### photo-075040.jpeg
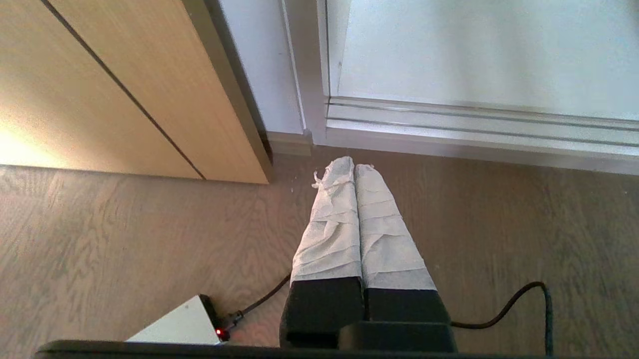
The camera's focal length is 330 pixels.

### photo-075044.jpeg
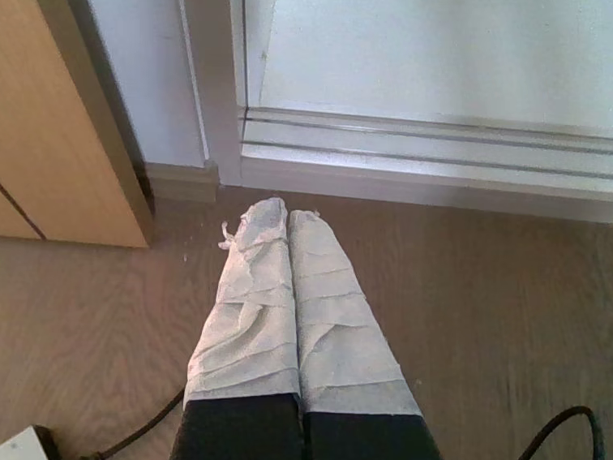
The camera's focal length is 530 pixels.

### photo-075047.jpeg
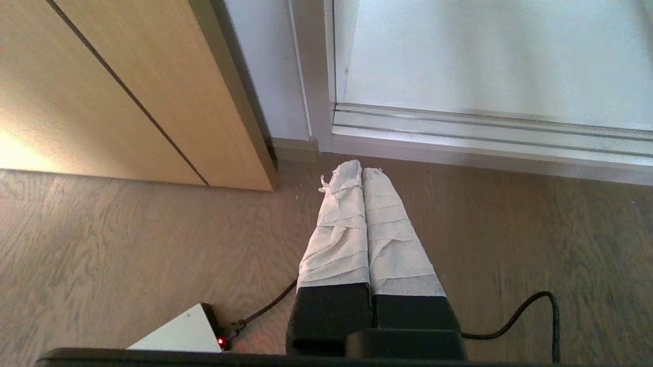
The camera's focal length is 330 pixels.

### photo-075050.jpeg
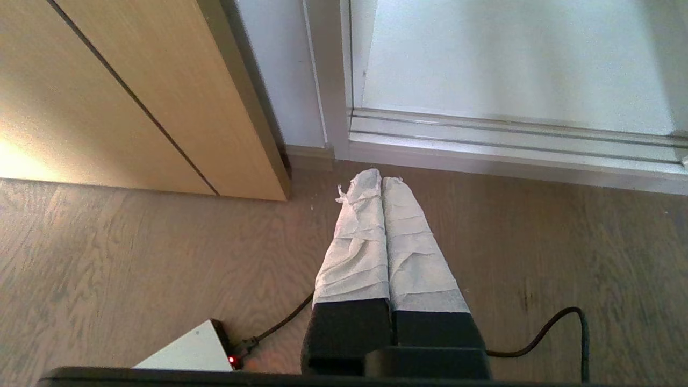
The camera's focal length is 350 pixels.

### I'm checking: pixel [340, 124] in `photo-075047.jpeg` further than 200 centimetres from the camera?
No

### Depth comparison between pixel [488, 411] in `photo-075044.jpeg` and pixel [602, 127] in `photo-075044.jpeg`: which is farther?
Pixel [602, 127] in `photo-075044.jpeg`

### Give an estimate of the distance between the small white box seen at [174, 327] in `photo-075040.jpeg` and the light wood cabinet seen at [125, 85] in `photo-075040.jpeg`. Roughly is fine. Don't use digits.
Forty-two centimetres

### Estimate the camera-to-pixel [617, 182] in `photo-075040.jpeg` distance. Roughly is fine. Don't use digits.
Seventy-four centimetres

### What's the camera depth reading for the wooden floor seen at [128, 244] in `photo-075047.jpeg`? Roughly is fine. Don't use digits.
Seventy-one centimetres

